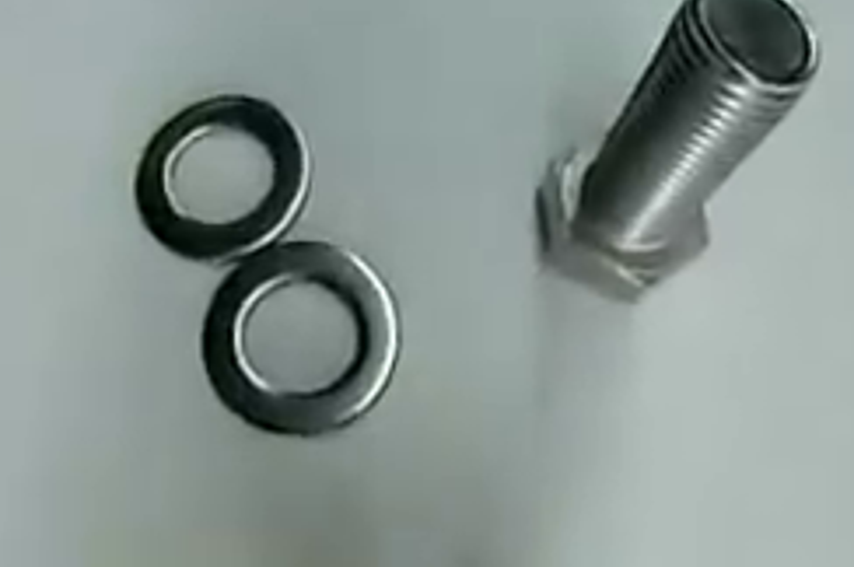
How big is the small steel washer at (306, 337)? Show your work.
True size ≈ 3.6 cm
Edges: (204, 337), (397, 337)
Size in the image = 397 − 204 = 193 px
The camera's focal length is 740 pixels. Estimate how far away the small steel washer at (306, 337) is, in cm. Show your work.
Depth = focal length × true size / size in the image = 740 × 3.6 / 193 = 13.8 cm
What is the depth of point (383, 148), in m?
0.147
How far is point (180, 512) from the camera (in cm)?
13.3
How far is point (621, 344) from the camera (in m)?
0.138
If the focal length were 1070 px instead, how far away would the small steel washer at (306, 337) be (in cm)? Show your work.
Depth = focal length × true size / size in the image = 1070 × 3.6 / 193 = 20.0 cm
